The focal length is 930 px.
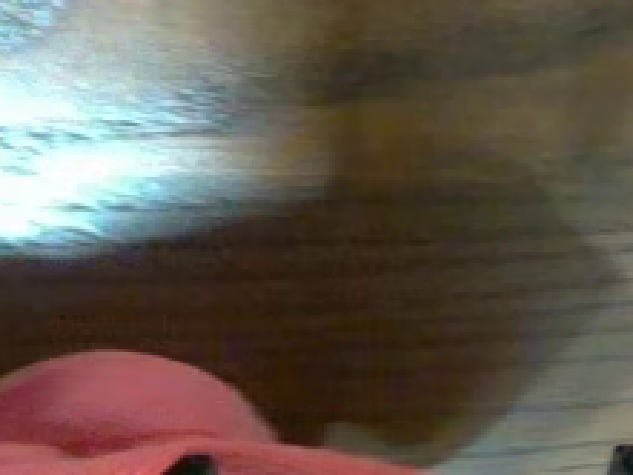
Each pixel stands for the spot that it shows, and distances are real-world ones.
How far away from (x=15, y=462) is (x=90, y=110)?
0.140ft

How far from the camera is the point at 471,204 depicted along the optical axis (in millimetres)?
122

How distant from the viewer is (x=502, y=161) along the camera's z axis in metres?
0.120

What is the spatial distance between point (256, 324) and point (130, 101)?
1.34 inches

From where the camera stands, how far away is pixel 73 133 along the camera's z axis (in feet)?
0.386

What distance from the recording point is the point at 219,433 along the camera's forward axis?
122 millimetres

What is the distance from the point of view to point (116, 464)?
11.0 centimetres

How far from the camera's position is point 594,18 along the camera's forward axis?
113 mm

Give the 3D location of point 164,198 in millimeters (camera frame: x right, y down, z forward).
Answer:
(-19, -5, 121)

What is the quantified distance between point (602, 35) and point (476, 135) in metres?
0.020

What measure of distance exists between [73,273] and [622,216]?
0.073 m

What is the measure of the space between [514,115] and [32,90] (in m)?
0.060

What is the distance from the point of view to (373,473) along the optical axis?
0.368ft

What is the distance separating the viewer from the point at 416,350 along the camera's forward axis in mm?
129

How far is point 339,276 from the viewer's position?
0.411 ft

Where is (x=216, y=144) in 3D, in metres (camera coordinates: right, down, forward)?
(-0.012, -0.012, 0.118)

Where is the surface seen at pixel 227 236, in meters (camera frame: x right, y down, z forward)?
(-0.011, 0.000, 0.123)

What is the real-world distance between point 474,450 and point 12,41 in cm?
8.3

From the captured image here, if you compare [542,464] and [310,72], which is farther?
[542,464]

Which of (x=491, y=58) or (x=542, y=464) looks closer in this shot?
(x=491, y=58)
